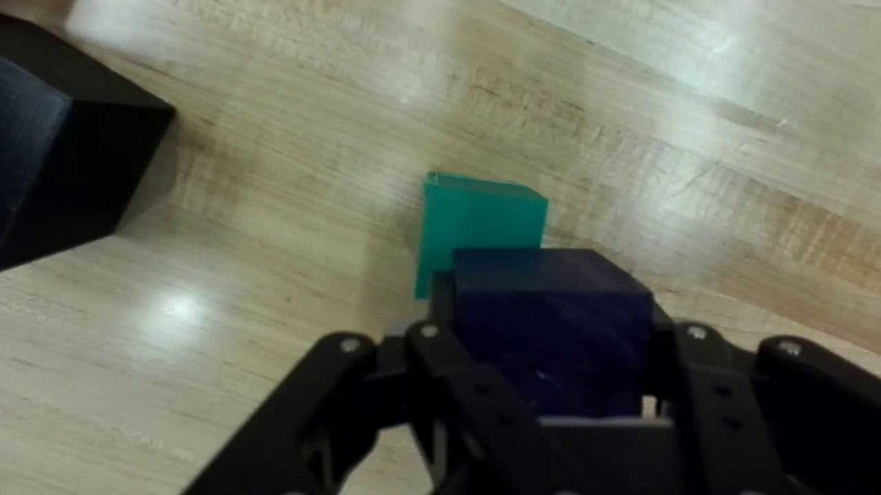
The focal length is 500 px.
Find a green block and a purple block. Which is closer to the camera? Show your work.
Green block: at (482, 219), depth ≈ 17.7 cm
Purple block: at (553, 350), depth ≈ 13.1 cm
Depths: 13.1 < 17.7
Answer: purple block
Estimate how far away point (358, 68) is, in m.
0.21
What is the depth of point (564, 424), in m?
0.10
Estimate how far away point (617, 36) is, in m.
0.21
